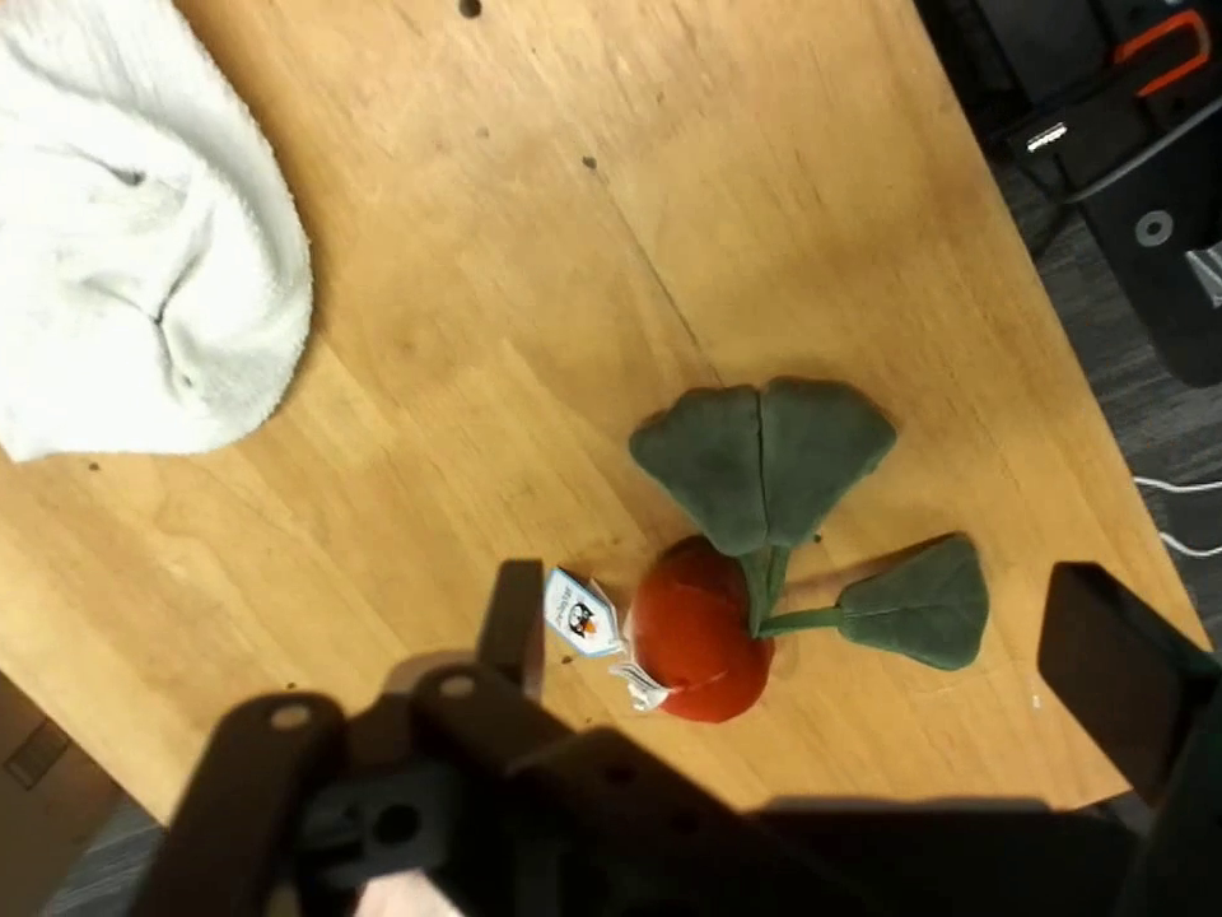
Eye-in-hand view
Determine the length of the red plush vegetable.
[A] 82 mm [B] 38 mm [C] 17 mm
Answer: [A] 82 mm
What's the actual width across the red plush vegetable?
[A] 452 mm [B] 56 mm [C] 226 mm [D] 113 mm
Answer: [B] 56 mm
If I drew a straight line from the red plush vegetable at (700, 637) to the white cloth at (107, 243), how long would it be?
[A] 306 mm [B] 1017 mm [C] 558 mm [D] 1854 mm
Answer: [A] 306 mm
